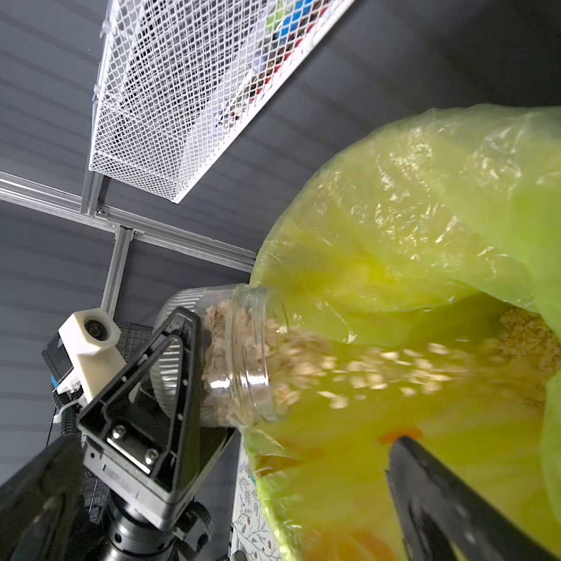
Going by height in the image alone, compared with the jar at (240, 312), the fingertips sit lower.
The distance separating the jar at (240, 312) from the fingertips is 0.074 metres.
